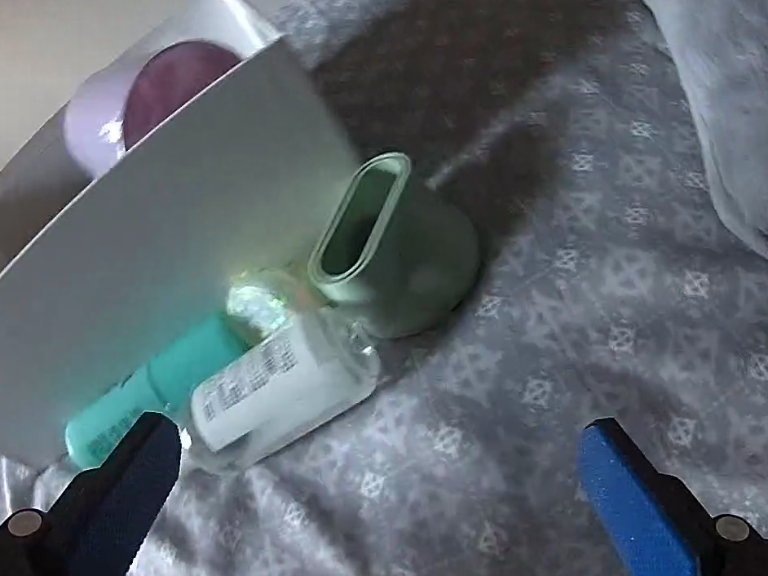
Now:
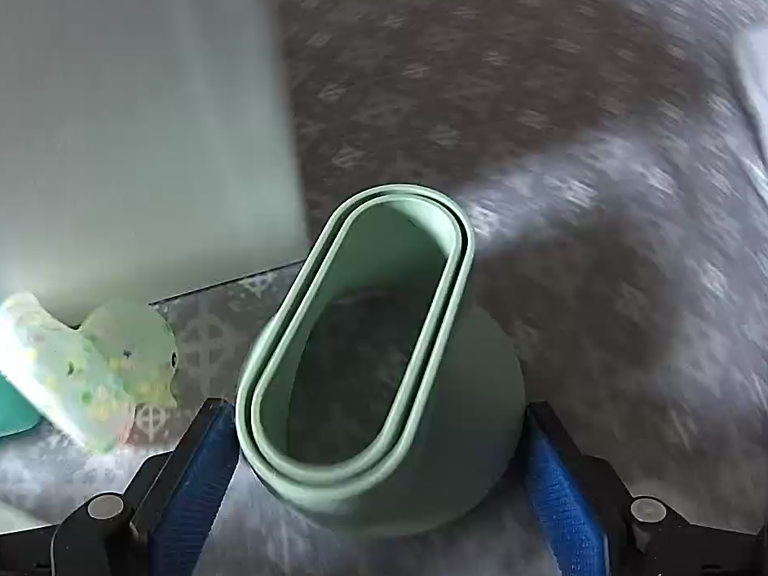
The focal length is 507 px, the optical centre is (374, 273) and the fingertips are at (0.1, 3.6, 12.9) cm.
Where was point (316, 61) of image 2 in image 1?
[361, 110]
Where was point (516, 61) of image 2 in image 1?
[482, 57]
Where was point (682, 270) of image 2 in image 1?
[615, 132]
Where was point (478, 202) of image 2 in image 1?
[478, 149]
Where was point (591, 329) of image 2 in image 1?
[560, 185]
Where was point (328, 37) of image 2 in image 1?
[362, 94]
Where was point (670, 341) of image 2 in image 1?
[616, 173]
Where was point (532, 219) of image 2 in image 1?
[509, 144]
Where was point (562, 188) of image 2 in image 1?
[525, 119]
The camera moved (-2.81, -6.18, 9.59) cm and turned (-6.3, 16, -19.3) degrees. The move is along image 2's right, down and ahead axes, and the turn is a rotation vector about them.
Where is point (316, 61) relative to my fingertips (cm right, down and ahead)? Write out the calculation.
Match in image 1: (361, 110)
Lens distortion: too large to triangulate
Depth by eye ≈ 21.3 cm
Right of the camera ≈ -2.6 cm
Down from the camera ≈ -9.5 cm
Offset = (right, down, depth) - fingertips = (-2.6, -9.5, 21.3) - (0.1, 3.6, 12.9) = (-2.7, -13.1, 8.4) cm
Between the fingers? no
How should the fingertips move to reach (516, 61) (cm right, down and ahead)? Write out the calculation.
Match in image 1: (482, 57)
Lens distortion: too large to triangulate
Depth by eye ≈ 20.4 cm
Right of the camera ≈ 6.3 cm
Down from the camera ≈ -9.4 cm
Offset = (right, down, depth) - fingertips = (6.3, -9.4, 20.4) - (0.1, 3.6, 12.9) = (6.2, -13.0, 7.5) cm
Between the fingers? no
